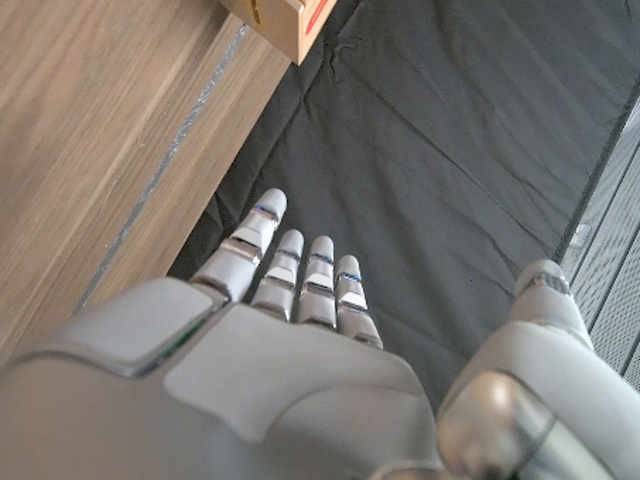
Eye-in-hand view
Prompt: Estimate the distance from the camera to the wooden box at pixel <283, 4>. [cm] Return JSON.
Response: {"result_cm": 25.1}

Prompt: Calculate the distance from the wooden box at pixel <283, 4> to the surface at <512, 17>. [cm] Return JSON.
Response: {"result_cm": 85.1}

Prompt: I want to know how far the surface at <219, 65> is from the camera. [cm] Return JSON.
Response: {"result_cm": 38.3}

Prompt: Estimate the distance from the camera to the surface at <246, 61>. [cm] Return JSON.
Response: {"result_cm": 44.8}

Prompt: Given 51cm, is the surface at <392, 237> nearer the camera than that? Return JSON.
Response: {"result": false}

